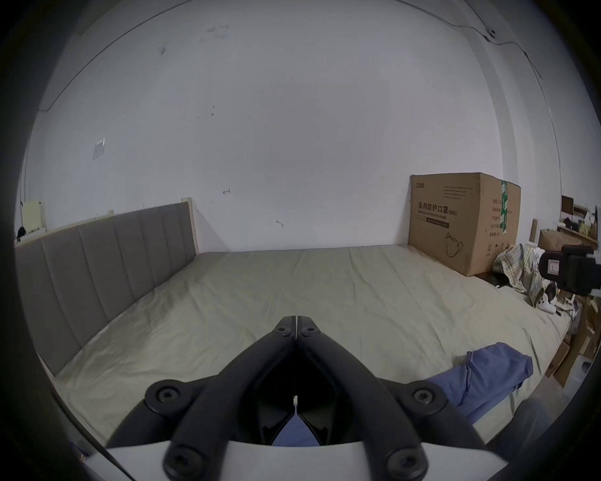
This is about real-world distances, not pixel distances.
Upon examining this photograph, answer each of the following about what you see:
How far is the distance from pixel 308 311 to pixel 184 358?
38.4cm

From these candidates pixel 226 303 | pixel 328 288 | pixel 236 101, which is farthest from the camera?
pixel 236 101

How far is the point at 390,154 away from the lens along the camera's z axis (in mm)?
1084

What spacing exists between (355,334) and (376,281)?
333 millimetres

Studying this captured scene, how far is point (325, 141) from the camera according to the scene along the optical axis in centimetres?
105.3

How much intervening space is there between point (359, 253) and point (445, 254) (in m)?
0.51

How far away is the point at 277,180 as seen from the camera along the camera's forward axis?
1.10m

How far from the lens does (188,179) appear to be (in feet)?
3.47

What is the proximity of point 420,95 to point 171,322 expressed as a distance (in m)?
1.96

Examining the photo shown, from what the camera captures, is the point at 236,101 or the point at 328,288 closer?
the point at 328,288

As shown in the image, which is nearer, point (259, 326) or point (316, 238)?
point (259, 326)

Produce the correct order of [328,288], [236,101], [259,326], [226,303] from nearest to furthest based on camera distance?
1. [259,326]
2. [226,303]
3. [328,288]
4. [236,101]

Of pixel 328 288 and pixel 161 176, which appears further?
pixel 161 176

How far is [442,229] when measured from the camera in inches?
34.12

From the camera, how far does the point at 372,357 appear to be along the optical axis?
0.36 m

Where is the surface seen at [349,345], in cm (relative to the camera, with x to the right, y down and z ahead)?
(12.3, 26.2, 41.0)

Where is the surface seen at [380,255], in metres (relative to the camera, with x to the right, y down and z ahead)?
(0.460, 0.088, 1.015)

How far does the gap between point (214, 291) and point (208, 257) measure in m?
0.46

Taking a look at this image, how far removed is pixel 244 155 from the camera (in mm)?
1050

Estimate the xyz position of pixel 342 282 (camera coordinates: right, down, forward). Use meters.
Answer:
(0.172, 0.171, 0.737)

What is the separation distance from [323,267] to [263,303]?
0.38 metres

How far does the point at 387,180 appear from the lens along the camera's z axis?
3.726 ft

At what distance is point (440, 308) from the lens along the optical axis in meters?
0.49
